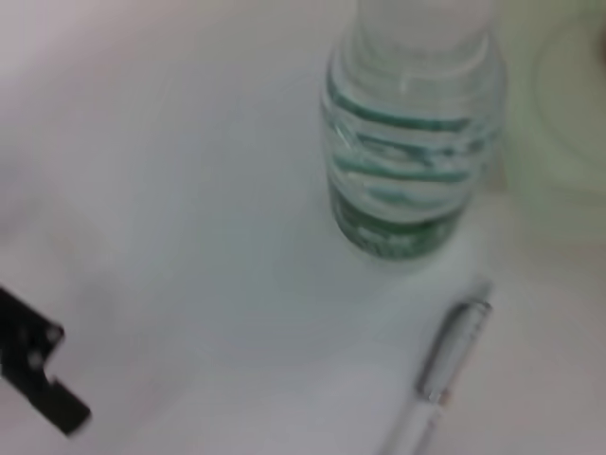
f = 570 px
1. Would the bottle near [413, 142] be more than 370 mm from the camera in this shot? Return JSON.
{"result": false}
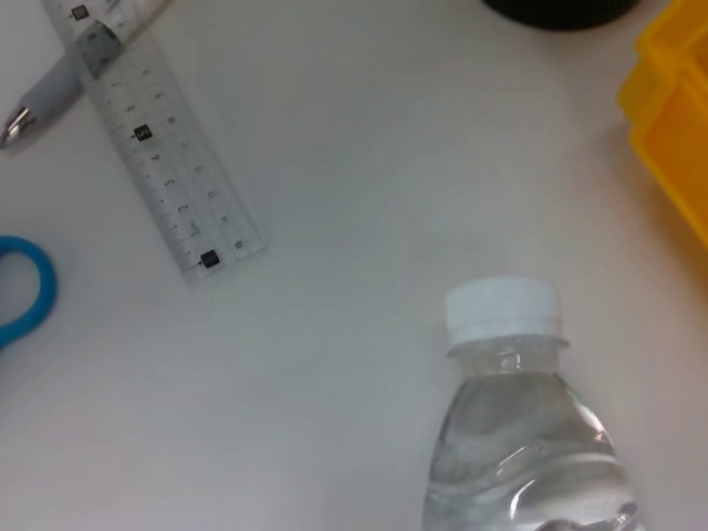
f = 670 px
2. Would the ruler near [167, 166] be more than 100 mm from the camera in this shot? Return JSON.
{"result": true}
